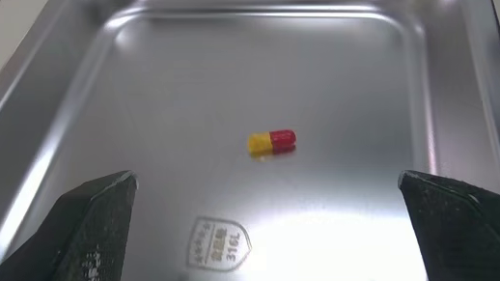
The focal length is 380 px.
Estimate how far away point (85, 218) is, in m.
0.069
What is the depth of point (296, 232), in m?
0.140
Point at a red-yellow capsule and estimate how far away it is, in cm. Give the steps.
Position in the image: (272, 142)
Opposite edges: (248, 146), (295, 140)
Size in pixels = √((295 - 248)² + (146 - 140)²) = 47 px
Actual size ≈ 2.0 cm
Distance = focal length · actual size / size in pixels = 380 · 2.0 / 47 = 16.2 cm
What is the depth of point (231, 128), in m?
0.170
